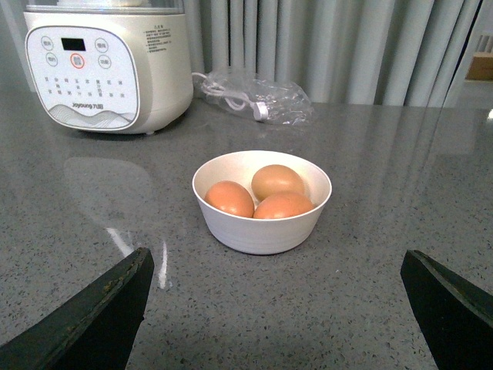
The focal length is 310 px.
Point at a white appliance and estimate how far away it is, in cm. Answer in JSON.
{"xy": [108, 61], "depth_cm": 38.9}
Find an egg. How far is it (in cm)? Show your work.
Location: (226, 196)
Edges: (208, 189), (254, 204)
Apparent size = sqrt((254 - 208)^2 + (204 - 189)^2) = 48 px
Real size: about 4.2 cm
Distance from the camera = focal length * real size / apparent size = 310 * 4.2 / 48 = 27.1 cm
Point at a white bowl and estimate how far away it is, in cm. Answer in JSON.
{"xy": [249, 235], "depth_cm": 23.3}
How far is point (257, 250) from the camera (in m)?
0.246
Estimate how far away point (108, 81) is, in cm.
40.2
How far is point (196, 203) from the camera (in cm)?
32.1
